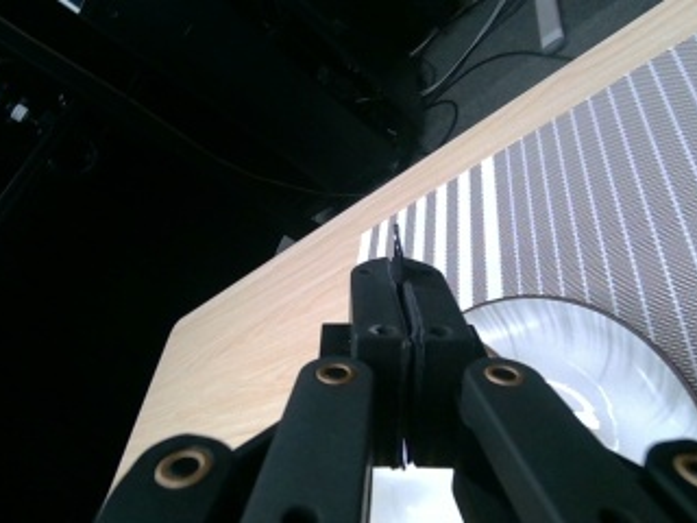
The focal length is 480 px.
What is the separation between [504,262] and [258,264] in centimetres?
142.0

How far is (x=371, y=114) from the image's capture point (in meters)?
1.719

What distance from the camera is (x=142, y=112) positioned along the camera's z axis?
4.582ft

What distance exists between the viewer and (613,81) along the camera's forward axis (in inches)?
12.31

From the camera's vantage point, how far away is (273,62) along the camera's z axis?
1451mm

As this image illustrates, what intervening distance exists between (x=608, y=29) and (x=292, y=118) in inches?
37.50

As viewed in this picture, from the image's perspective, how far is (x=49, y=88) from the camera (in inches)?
50.42

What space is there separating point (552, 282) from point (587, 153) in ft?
0.298

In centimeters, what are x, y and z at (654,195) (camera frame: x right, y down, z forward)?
(16.2, -3.5, 25.0)

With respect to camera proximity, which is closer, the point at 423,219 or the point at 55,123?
the point at 423,219

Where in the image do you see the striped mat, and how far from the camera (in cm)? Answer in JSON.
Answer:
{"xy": [667, 173], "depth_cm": 25.0}

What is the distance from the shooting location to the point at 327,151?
1.635 meters

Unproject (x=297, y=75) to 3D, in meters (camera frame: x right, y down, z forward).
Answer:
(-0.161, -0.585, 1.485)

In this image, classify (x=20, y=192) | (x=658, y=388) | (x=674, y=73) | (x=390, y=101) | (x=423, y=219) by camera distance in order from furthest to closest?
(x=390, y=101) → (x=20, y=192) → (x=423, y=219) → (x=674, y=73) → (x=658, y=388)

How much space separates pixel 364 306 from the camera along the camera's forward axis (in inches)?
3.59

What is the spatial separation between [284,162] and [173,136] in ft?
1.203

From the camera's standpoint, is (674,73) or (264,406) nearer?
(674,73)

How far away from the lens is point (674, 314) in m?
0.215
